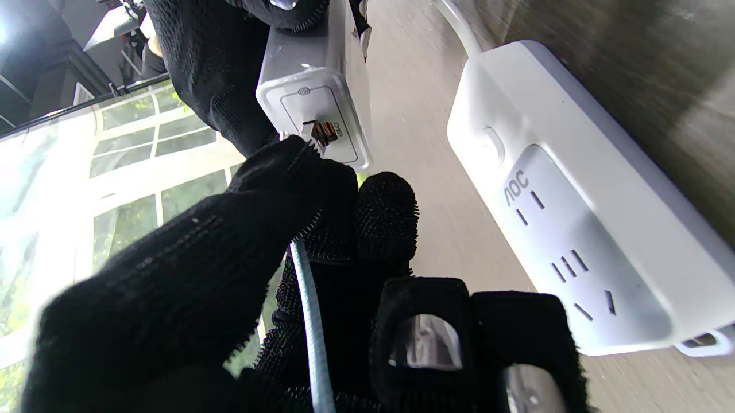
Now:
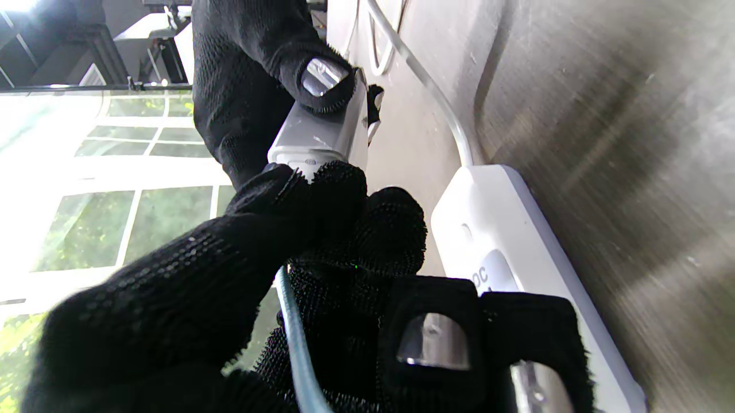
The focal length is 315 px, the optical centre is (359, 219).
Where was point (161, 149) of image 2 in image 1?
[164, 147]
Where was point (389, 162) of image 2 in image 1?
[389, 88]
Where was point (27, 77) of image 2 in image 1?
[24, 115]
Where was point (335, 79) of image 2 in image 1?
out of view
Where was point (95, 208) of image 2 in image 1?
[125, 220]
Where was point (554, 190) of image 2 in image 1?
[595, 48]
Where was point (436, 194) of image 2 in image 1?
[446, 102]
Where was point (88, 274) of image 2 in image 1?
hidden
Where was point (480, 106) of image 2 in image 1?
out of view
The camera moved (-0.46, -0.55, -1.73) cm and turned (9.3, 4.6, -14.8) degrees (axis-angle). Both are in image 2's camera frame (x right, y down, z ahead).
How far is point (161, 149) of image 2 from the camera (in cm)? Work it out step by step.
Match in image 1: (164, 147)
Lens distortion: small
Without the rotation = (164, 147) rotated by (-9.3, -4.6, 14.8) degrees = (155, 146)
Shift in x = 155 − 161 = -6 px, too small to triangulate
Depth ≈ 87.4 cm
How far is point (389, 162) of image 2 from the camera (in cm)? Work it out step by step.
Match in image 1: (389, 88)
Lens distortion: small
Without the rotation = (389, 88) rotated by (-9.3, -4.6, 14.8) degrees = (387, 153)
Shift in y = 153 − 162 = -9 px, too small to triangulate
Depth ≈ 33.0 cm
